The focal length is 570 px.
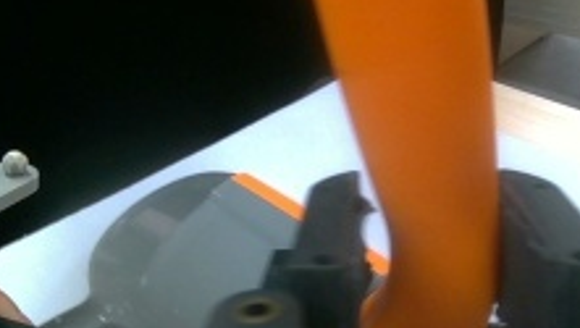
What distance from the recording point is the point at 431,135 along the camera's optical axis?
81 mm

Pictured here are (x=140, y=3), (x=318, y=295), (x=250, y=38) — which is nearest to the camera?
(x=318, y=295)

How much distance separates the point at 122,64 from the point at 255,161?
9.77 inches

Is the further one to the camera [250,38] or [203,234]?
[250,38]

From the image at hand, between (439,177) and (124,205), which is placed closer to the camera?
(439,177)

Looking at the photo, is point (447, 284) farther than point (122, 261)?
No

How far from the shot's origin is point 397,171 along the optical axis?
0.274 ft

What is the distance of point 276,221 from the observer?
0.409 m

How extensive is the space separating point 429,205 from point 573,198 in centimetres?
33.7

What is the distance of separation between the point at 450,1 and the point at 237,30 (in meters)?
0.686

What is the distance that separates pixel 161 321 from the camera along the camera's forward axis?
1.177ft

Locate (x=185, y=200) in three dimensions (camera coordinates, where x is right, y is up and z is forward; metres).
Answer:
(-0.076, -0.028, 0.444)

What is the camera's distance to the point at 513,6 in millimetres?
1568

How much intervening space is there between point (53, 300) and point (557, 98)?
1643 mm

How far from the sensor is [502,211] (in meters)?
0.088

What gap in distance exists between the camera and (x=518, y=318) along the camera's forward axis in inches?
3.19

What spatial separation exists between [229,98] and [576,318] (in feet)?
2.336

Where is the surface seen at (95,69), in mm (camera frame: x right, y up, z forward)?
(-201, 99, 644)

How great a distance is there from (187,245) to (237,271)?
0.052m

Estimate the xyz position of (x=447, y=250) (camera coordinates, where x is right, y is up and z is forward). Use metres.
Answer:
(0.024, -0.013, 0.086)

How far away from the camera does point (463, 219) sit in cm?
8.4

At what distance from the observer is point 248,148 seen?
51.6 centimetres

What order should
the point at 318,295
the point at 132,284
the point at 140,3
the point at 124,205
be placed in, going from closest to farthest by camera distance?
the point at 318,295
the point at 132,284
the point at 124,205
the point at 140,3
